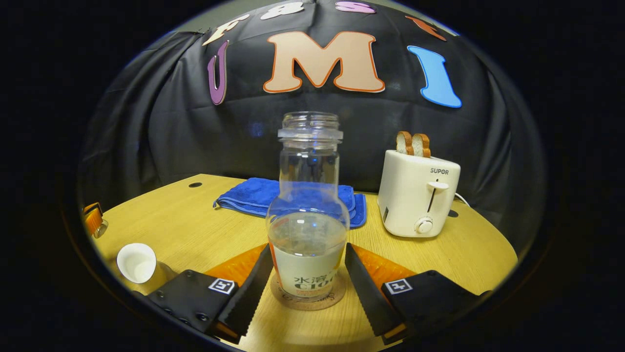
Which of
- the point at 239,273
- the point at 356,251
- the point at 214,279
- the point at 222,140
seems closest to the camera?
the point at 214,279

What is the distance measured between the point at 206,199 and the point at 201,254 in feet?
0.839

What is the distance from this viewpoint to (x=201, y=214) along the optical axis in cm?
29.3

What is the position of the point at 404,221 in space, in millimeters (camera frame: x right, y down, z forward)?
(155, 79, 226)

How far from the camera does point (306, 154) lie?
0.270 feet

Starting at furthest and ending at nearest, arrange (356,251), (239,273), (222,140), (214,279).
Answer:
(222,140)
(356,251)
(239,273)
(214,279)

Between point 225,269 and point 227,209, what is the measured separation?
0.939ft

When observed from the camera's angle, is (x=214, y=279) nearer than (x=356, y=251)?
Yes

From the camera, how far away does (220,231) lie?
0.246m

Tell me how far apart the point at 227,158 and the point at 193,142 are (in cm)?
24.8

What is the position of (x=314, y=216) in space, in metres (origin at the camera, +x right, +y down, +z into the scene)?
(0.001, 0.024, 0.090)

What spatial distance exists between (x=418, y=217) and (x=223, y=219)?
14.76 inches

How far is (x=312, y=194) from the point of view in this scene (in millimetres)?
90

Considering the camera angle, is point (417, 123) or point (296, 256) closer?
point (296, 256)

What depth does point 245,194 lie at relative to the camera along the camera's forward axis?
1.227ft

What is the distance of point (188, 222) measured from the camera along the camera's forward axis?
253 millimetres

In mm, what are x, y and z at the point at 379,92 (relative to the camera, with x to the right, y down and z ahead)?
(191, -286, 352)

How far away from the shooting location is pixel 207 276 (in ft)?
0.207

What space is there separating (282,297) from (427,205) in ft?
0.822

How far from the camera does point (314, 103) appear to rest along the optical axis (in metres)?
0.408

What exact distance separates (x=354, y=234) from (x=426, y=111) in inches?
17.28

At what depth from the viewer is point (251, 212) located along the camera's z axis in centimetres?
31.3

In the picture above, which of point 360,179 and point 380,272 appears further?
point 360,179
